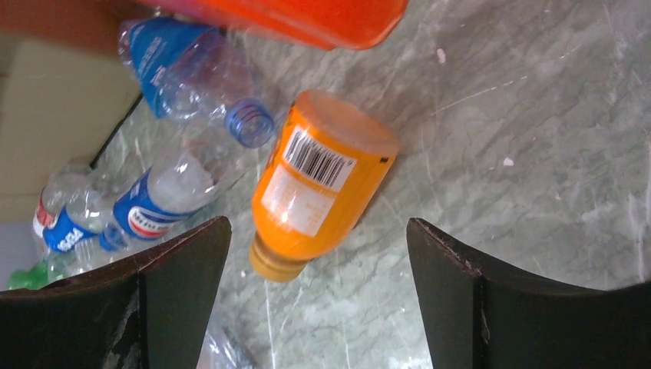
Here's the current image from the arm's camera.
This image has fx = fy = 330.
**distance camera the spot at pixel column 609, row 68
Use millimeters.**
140 millimeters

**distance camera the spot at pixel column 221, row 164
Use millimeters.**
251 millimeters

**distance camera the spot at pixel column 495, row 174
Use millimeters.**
168 millimeters

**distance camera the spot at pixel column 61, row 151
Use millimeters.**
410 millimeters

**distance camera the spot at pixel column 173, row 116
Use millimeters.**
273 millimeters

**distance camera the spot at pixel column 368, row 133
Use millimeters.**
167 millimeters

